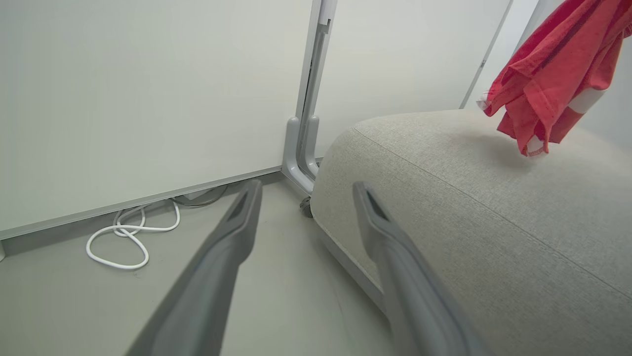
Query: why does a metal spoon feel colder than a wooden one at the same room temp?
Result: Metal conducts heat away from your hand faster than wood does.
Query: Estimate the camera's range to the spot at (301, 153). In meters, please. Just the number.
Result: 0.791
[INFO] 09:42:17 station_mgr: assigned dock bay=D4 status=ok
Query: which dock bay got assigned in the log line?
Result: Dock bay D4
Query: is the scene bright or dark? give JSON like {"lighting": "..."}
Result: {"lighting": "bright"}
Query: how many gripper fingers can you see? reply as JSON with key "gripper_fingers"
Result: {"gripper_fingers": 2}
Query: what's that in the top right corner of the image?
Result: It's a piece of red fabric with some white on it.
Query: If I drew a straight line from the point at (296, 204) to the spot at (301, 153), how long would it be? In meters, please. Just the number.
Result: 0.169
